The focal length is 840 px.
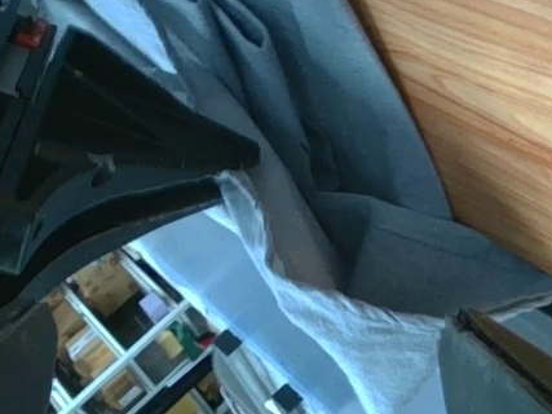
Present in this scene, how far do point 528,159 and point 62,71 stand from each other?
0.143 metres

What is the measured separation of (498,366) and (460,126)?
16.4 centimetres

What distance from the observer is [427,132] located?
287 millimetres

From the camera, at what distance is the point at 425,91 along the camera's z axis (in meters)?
0.270

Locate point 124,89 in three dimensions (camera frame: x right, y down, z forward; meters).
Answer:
(-0.051, -0.039, 0.277)

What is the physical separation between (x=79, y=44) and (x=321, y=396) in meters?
0.589

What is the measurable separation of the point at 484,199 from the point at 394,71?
55mm

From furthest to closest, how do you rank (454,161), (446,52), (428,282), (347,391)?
(347,391), (428,282), (454,161), (446,52)

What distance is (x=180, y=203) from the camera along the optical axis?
28.8 cm

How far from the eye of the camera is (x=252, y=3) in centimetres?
30.1

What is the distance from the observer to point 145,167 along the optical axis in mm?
256

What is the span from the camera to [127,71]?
28.1cm

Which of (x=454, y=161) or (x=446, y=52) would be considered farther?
(x=454, y=161)

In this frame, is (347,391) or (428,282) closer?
(428,282)

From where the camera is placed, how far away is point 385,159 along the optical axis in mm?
314

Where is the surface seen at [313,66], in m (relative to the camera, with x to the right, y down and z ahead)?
(0.013, -0.051, 0.305)

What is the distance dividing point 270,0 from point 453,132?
7.8 cm

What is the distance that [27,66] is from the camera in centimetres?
24.1

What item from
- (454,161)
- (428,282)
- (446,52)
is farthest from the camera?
(428,282)

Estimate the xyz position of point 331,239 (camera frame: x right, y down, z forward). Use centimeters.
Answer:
(2.2, 1.3, 33.3)

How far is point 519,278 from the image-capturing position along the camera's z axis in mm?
299

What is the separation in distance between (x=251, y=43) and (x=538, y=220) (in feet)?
0.386
